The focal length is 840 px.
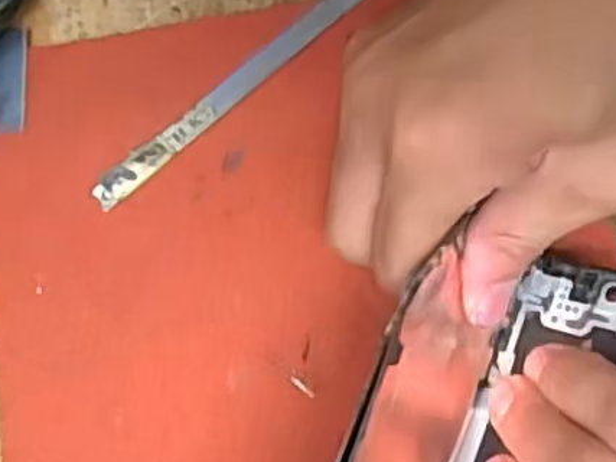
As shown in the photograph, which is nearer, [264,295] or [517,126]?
[517,126]

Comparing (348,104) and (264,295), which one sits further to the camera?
(264,295)

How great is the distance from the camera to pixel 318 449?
0.261 metres

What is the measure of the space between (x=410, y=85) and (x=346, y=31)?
90 millimetres

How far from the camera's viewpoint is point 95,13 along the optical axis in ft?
0.960

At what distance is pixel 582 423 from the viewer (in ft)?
0.689

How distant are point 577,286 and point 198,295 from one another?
117 mm

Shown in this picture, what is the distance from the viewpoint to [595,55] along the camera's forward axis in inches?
7.72

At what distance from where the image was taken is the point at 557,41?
19.5 centimetres

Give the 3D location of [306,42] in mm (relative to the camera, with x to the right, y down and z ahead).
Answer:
(0, -65, 284)

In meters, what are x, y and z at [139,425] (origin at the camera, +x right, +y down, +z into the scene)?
(-0.052, 0.059, 0.264)

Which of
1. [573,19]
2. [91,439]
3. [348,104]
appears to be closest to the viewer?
[573,19]

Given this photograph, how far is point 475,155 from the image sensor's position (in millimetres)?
197

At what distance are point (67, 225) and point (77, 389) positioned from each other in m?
0.051

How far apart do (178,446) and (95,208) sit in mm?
79

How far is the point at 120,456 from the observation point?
26.2 cm

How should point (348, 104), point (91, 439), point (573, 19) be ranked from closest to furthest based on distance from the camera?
point (573, 19), point (348, 104), point (91, 439)

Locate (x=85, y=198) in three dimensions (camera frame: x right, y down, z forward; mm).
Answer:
(-72, -11, 273)

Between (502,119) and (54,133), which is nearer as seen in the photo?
(502,119)

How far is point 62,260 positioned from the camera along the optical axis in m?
0.270

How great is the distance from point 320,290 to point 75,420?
0.085m

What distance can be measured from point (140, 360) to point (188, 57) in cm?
10.2

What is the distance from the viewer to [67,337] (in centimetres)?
26.8
